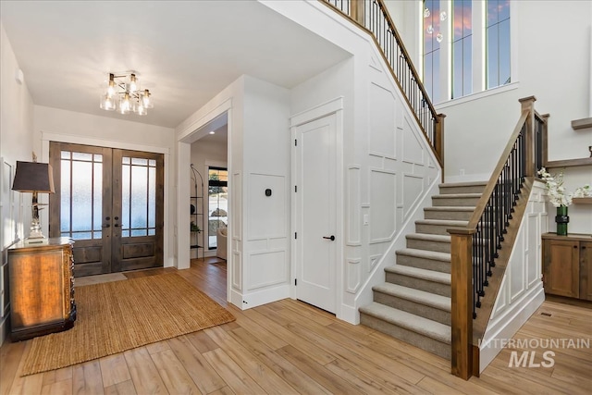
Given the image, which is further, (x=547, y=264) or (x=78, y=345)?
(x=547, y=264)

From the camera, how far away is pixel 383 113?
12.3 feet

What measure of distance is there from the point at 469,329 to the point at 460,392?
44cm

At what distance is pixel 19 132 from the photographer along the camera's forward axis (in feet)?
12.5

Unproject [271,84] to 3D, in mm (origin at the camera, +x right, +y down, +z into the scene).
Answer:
(-343, -1580, 4074)

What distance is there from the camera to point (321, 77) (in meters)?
3.76

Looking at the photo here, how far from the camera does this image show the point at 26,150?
4281mm

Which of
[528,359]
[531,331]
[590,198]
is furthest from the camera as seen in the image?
[590,198]

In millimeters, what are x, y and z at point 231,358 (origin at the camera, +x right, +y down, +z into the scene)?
(-571, 1430, 2586)

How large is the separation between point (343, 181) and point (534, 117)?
2601 mm

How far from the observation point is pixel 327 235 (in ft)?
12.0

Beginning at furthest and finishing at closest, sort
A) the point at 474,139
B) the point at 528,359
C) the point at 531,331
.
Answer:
1. the point at 474,139
2. the point at 531,331
3. the point at 528,359

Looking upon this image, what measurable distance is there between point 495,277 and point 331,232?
66.9 inches

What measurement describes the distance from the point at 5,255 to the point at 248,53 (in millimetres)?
3277

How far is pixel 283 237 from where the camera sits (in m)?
4.17

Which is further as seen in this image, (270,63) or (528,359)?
(270,63)

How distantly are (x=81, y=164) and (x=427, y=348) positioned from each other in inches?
246

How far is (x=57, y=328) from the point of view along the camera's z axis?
3064 millimetres

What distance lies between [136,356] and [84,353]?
0.48 meters

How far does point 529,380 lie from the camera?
2232 mm

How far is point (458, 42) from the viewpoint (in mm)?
5832

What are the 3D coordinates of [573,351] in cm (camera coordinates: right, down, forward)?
(254, 140, 266)

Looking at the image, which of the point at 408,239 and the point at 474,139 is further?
the point at 474,139
